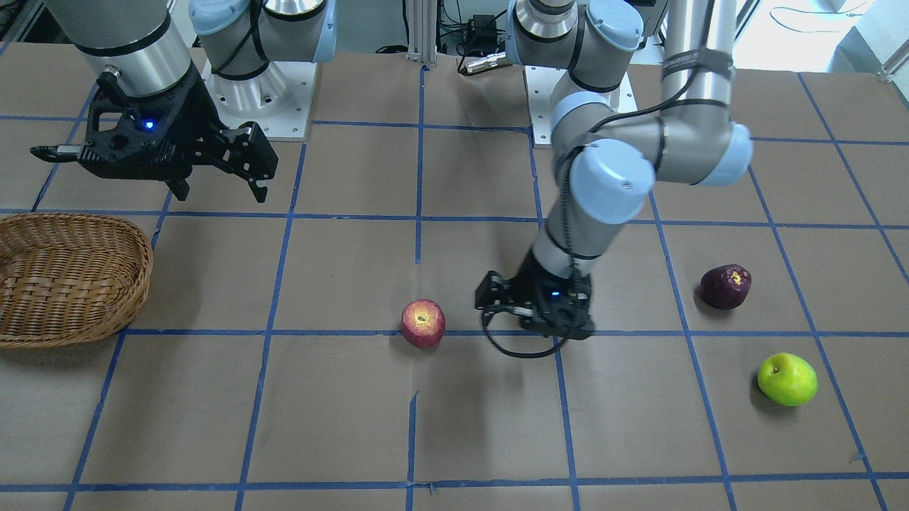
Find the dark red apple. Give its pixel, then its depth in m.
(722, 287), 0.850 m
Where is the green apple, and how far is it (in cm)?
(787, 379), 76.8 cm
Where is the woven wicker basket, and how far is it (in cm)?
(65, 279), 85.4 cm
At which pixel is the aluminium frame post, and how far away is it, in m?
(420, 15), 1.090 m
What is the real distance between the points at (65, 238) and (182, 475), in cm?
48.1
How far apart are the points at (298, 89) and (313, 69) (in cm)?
7.5
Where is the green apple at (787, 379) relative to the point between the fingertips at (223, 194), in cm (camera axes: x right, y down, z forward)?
78.6, 26.2, 19.1
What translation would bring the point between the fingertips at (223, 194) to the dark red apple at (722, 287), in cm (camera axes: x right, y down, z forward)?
72.9, 12.4, 27.3
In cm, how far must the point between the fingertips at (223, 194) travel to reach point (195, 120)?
13.9
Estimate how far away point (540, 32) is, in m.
0.917
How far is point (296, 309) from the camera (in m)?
0.865
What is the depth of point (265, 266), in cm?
90.3
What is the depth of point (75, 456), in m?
0.731
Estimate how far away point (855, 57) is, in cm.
247.6
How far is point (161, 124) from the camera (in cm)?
41.1
